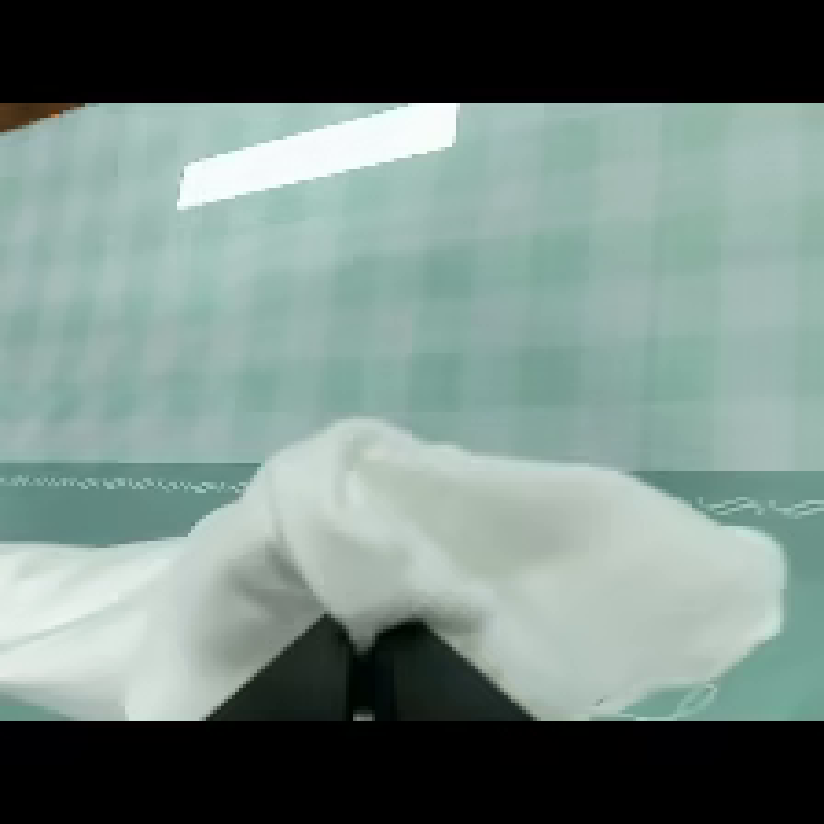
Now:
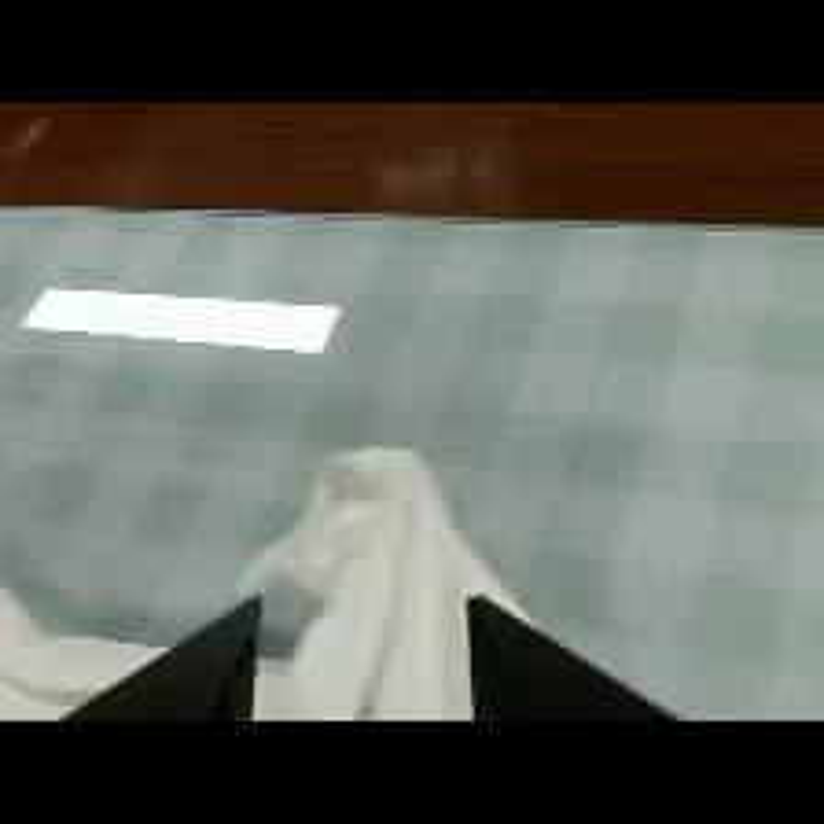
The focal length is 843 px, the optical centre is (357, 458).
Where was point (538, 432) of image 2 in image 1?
[625, 127]
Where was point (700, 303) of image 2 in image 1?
out of view
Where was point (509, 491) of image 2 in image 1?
[608, 185]
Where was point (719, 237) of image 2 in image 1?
out of view
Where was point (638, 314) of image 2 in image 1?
out of view
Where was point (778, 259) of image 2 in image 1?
out of view
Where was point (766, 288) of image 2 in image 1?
out of view
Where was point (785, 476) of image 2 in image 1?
out of view
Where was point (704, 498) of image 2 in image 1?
out of view
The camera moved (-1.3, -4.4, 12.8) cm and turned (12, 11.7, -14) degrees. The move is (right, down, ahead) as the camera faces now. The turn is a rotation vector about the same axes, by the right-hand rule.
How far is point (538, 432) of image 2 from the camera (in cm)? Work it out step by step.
In image 1: (625, 127)
Lens distortion: small
With the camera's turn undone = (625, 127) rotated by (-12, -11.7, 14) degrees = (481, 374)
Disparity in y = 374 - 432 = -58 px
Pixels from centre = 374 - 458 = -84 px
Depth = (focal length * move down - pixels from centre * move ahead) / disparity = (843 * (-4.4) - (-84) * 12.8) / (-58) = (-3709.2 - (-1075.2)) / (-58) = -2634 / (-58) = 45.4 cm
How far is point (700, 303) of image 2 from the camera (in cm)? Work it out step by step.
In image 1: out of view, so can't triangulate
Depth by eye: about 47.1 cm
